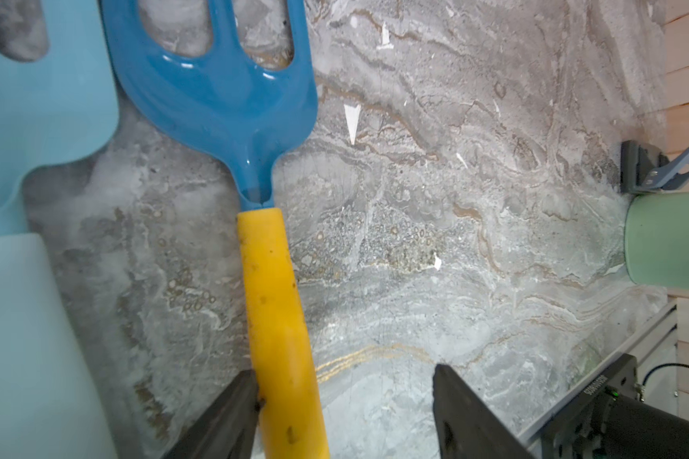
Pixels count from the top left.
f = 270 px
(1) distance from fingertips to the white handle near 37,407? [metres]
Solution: 0.090 metres from the fingertips.
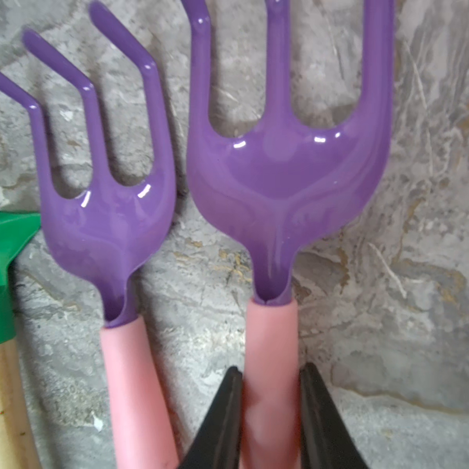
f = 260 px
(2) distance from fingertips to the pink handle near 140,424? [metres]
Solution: 0.068 metres from the fingertips.
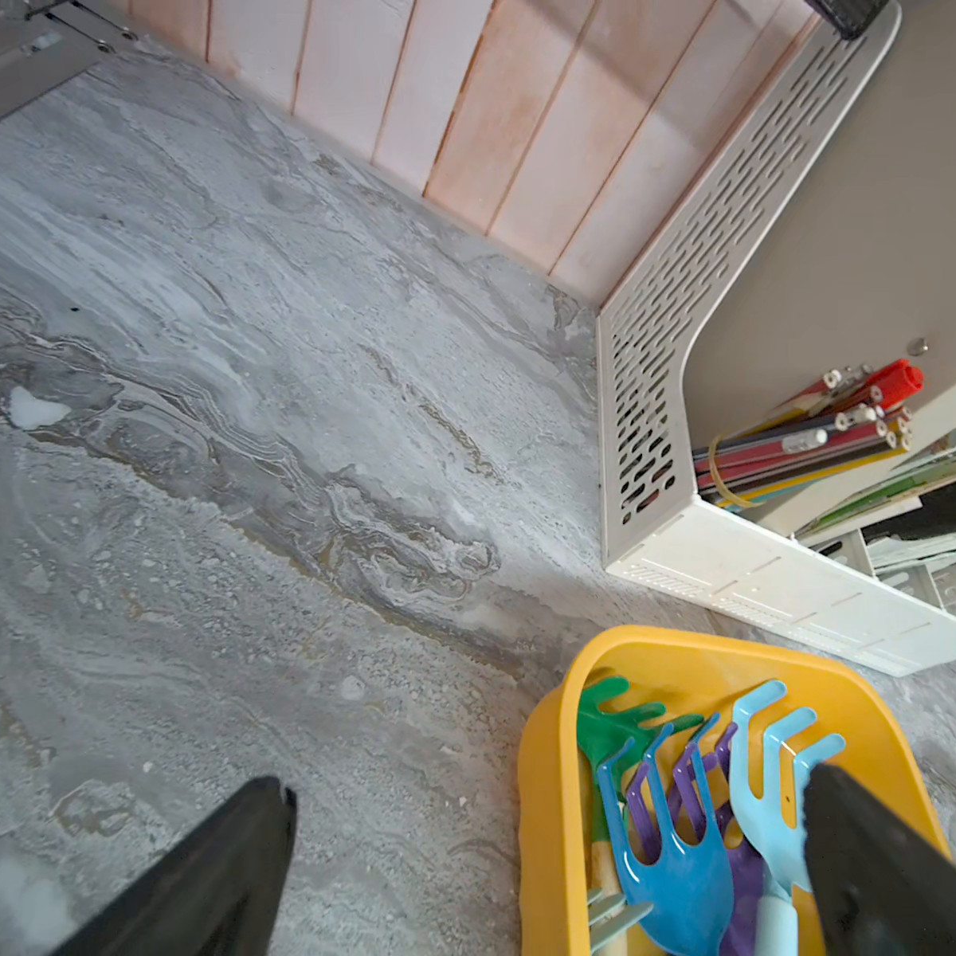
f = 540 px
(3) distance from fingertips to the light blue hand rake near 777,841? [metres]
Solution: 0.218 metres from the fingertips.
